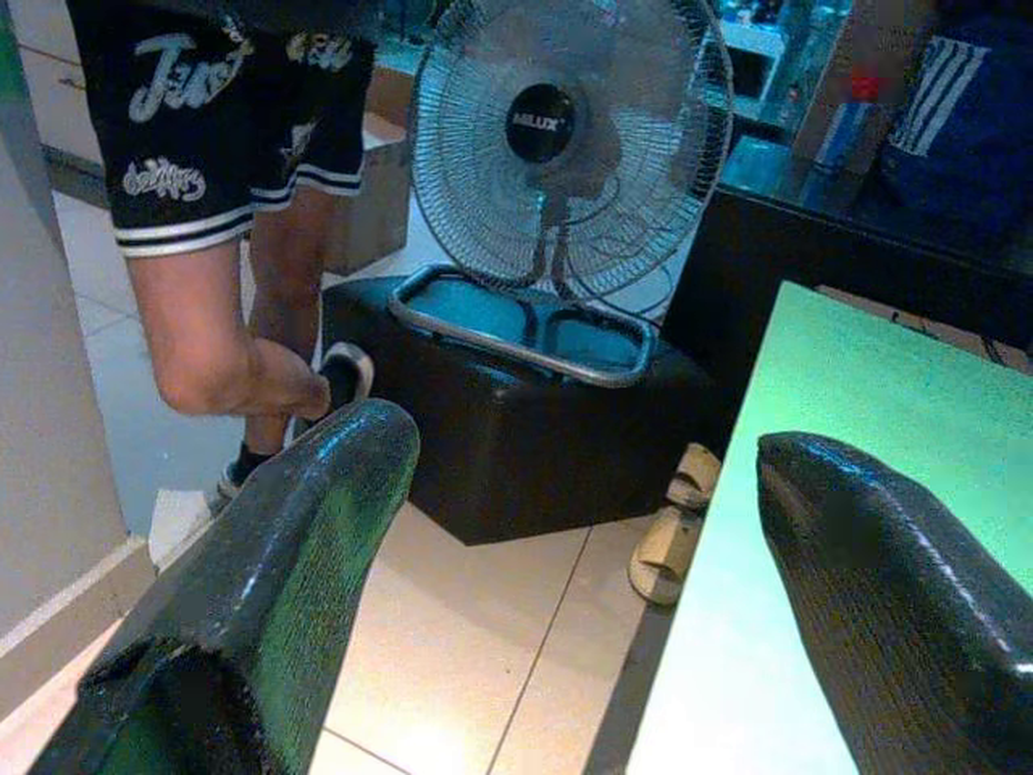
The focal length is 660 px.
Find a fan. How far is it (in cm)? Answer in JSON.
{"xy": [572, 120], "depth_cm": 77.4}
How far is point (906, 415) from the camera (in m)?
0.54
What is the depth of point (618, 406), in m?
0.92
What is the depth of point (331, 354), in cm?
96.2
